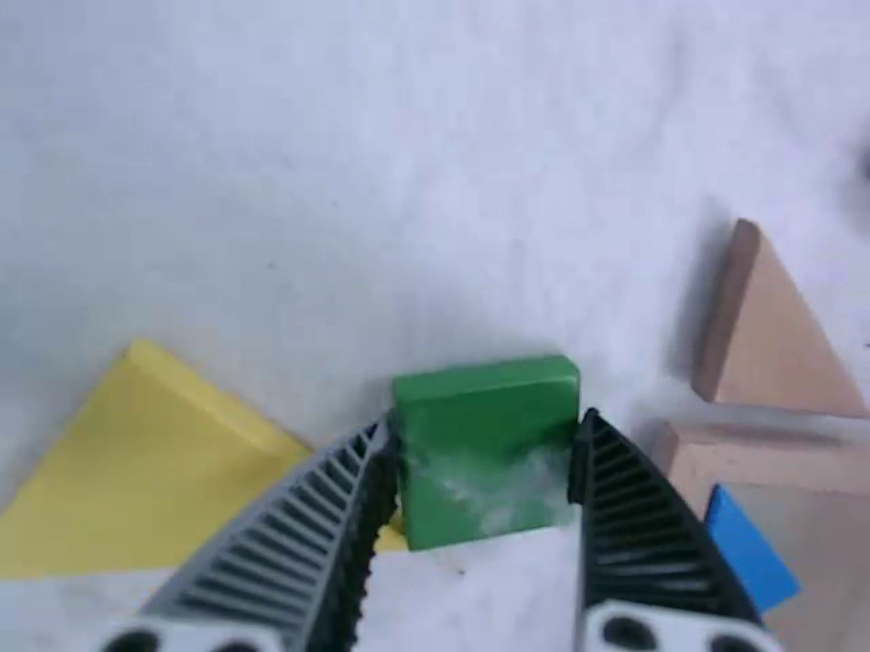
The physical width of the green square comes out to 3.2 cm.
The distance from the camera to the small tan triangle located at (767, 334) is 11.2 cm.
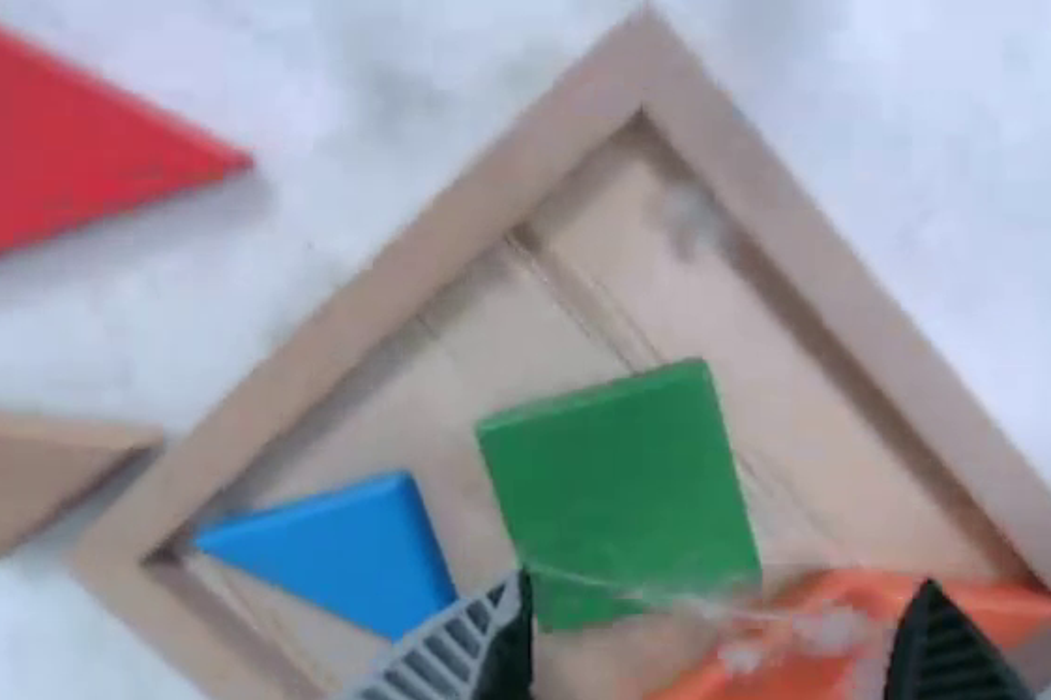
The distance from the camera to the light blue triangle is 13.7 cm.
